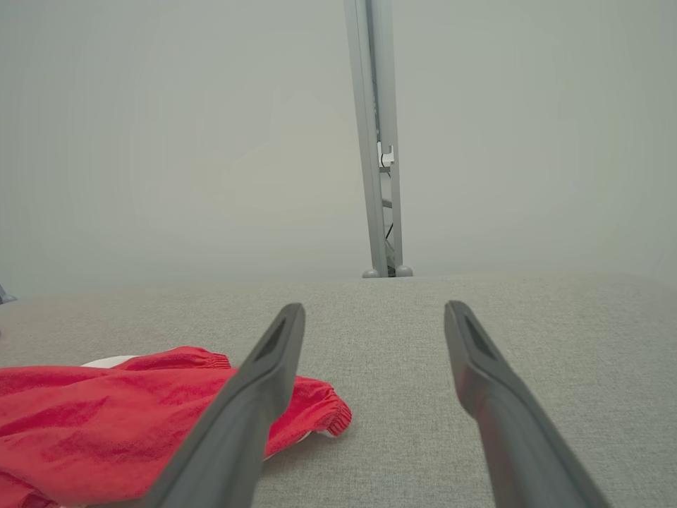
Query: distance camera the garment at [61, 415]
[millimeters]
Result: 270 millimeters
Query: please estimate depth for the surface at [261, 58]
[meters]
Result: 0.662 meters
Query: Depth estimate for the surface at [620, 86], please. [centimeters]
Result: 57.1 centimeters
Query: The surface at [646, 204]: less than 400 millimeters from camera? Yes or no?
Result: no
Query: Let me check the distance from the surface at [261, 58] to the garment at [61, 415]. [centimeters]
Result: 62.0 centimeters
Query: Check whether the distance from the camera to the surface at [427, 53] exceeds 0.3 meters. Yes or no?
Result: yes
